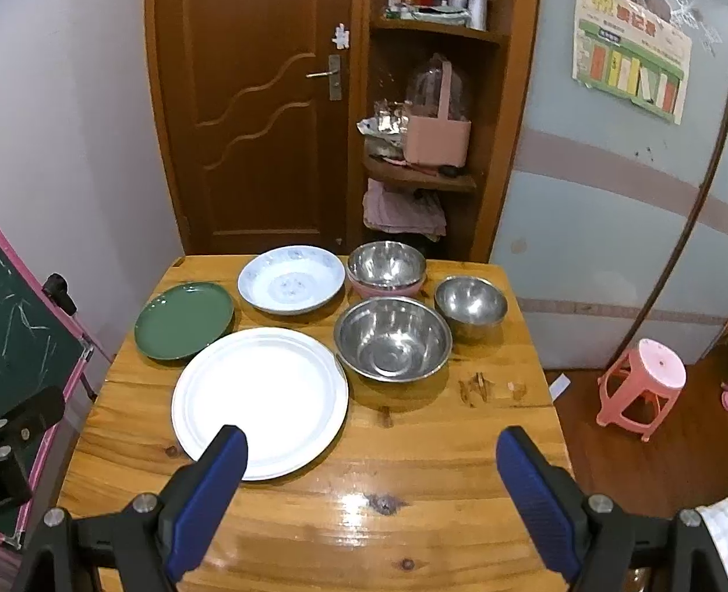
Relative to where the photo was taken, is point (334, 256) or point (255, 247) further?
point (255, 247)

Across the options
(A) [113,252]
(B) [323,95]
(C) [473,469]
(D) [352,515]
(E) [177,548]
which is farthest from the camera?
(B) [323,95]

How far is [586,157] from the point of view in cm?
75.5

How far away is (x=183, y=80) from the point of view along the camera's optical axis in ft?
3.85

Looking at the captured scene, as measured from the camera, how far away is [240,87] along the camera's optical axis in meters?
1.22

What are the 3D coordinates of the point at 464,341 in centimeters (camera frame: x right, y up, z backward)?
(15.1, -6.7, -51.9)

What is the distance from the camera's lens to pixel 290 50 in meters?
1.14

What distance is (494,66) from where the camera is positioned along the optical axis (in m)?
0.68

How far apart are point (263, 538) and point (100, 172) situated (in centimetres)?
129.2

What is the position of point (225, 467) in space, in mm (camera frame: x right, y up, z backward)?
(-42, -50, -92)

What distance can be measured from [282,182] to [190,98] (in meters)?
0.59

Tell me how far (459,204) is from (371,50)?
2.322 feet

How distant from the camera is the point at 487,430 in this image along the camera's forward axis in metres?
0.40

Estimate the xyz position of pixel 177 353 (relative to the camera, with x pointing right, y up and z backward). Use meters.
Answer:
(-0.277, -0.080, -0.473)

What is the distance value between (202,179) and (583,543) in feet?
5.74

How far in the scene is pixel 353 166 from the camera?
4.758ft

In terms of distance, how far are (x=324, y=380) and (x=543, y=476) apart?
0.39 metres

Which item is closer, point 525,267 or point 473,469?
point 473,469

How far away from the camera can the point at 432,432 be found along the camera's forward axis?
1.312ft

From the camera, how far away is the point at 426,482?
0.35 m

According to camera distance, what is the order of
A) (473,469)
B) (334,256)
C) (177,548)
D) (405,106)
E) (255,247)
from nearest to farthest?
(177,548), (473,469), (334,256), (405,106), (255,247)

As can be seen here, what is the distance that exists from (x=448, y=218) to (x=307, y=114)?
71.7cm

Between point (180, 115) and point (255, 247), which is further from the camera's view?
point (255, 247)
